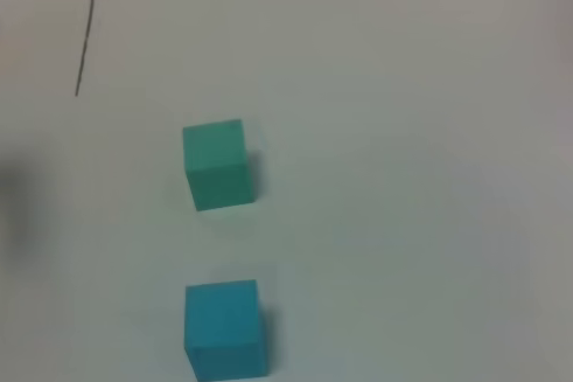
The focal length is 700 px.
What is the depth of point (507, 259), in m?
0.43
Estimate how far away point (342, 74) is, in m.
0.57
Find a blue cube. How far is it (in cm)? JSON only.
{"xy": [225, 332], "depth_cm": 36.9}
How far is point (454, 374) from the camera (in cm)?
38.8
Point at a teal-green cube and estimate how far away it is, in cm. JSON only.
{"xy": [217, 166], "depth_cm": 45.4}
